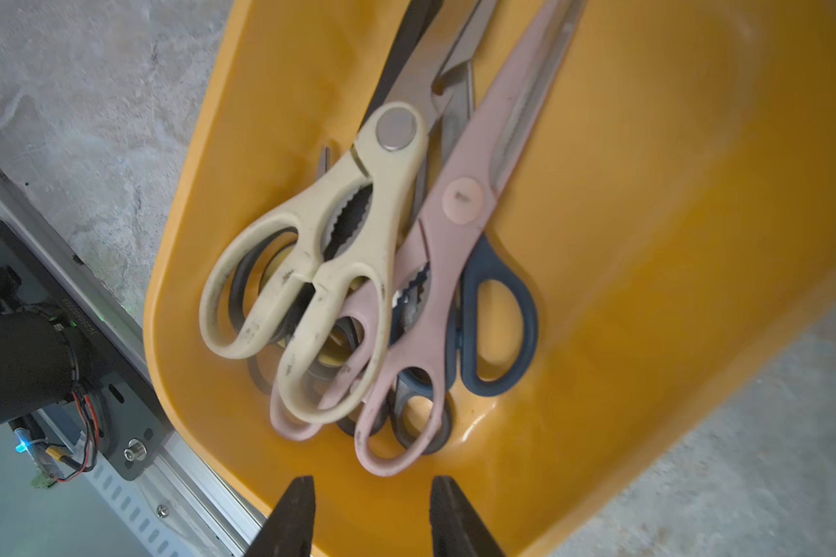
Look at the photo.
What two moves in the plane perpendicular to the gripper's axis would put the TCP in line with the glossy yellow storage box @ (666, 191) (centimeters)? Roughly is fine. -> right: 11, then up: 7
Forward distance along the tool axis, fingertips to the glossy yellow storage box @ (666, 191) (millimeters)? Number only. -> 69
